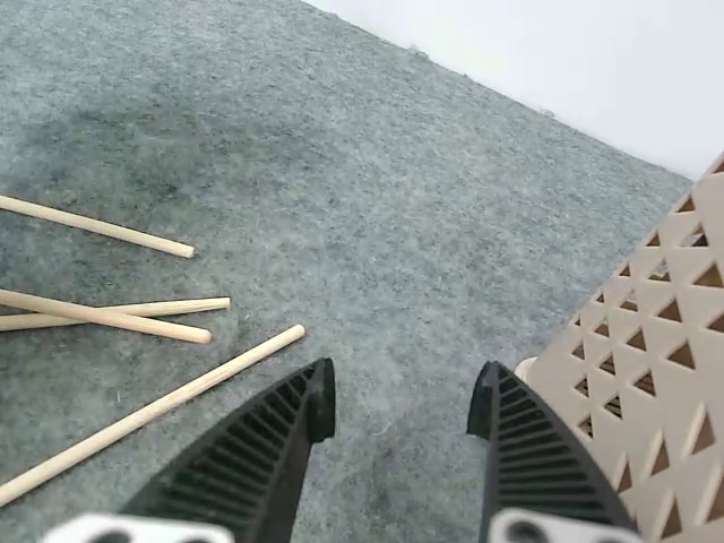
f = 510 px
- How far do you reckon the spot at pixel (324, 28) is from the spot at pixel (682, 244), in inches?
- It comes to 10.3 inches.
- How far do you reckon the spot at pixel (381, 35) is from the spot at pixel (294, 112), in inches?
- It comes to 4.1 inches.
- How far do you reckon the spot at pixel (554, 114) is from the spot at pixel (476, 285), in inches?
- It comes to 6.4 inches.
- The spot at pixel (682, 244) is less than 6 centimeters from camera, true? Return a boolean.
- False
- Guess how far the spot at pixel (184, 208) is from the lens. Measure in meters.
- Around 0.227 meters.
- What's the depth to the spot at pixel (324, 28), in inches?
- It's about 13.0 inches away.
